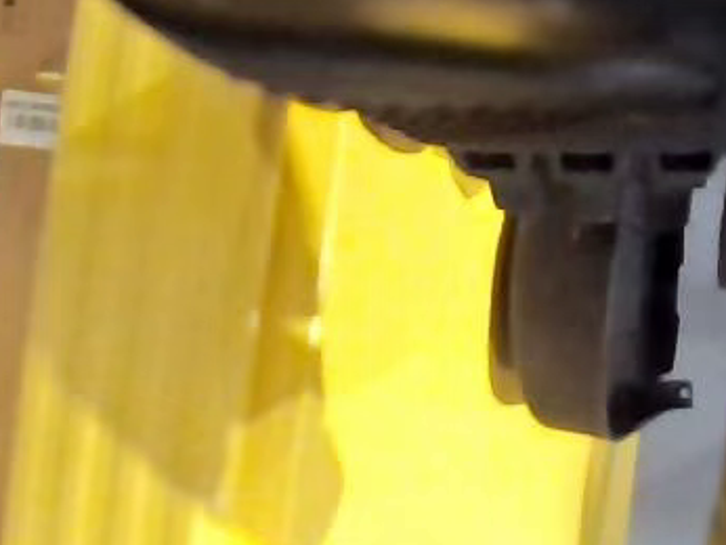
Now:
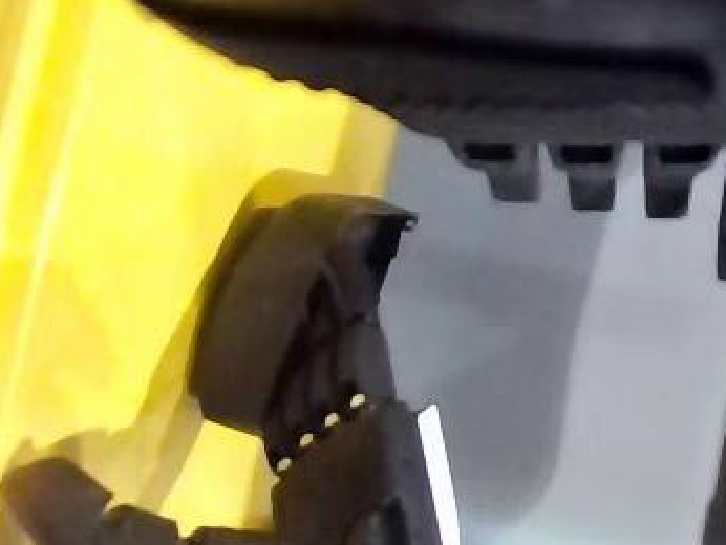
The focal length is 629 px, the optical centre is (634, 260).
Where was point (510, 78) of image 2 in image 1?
on the gripper
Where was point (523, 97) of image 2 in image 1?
on the gripper
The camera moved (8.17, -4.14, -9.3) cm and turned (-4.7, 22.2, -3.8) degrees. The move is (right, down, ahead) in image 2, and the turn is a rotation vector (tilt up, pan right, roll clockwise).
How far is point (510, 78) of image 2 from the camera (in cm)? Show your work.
Match in image 1: it moves with the camera, so can't triangulate
Estimated depth ≈ 5.7 cm
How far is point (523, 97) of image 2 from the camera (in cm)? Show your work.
Match in image 1: it moves with the camera, so can't triangulate
Estimated depth ≈ 6.2 cm
